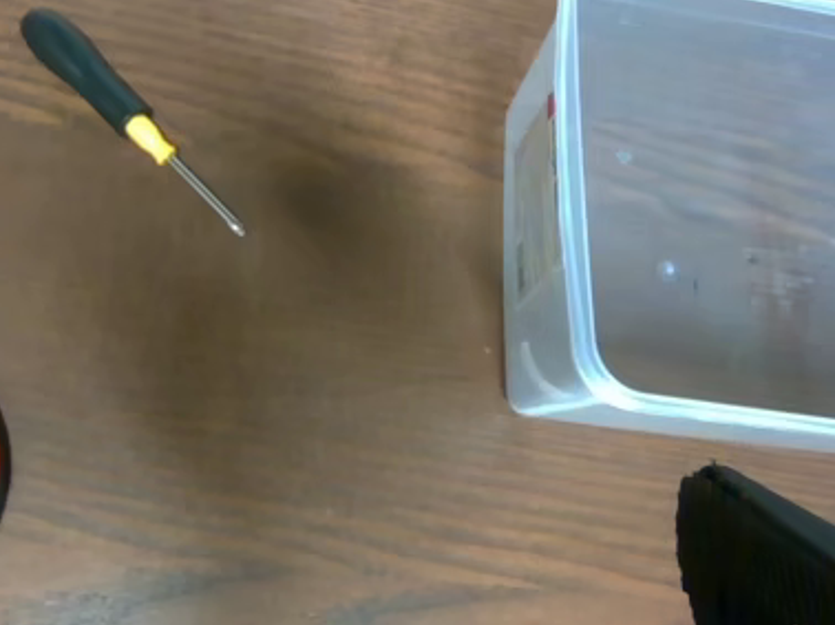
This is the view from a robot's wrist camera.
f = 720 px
- to reach the black-and-yellow screwdriver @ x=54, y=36 do the jaws go right? Answer in JSON.
- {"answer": false}
- Tell me the sideways offset of the container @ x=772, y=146 relative to the end effector. (in millimeters) Answer in JSON. Use signs: + is left.
- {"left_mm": -242}
- How much further along its pointing direction must the tool tip go to reach the level of the container (millimeters)? Answer in JSON.
- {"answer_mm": 306}
